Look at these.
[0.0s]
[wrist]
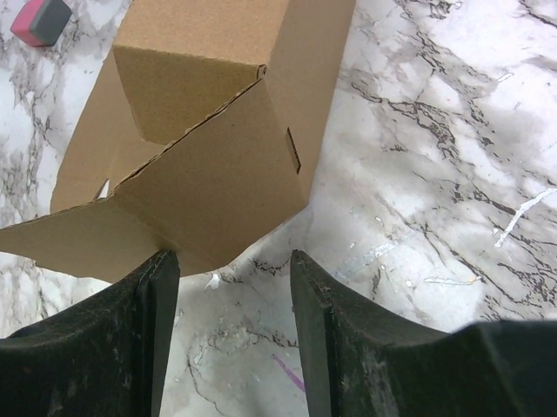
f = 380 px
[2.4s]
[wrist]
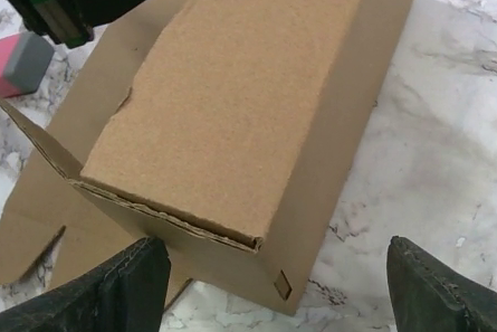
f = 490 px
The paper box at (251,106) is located 48 mm from the end effector's fingertips.
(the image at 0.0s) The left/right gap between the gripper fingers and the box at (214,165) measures 4 mm to the left.
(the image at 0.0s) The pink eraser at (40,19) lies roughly 326 mm from the fingertips.
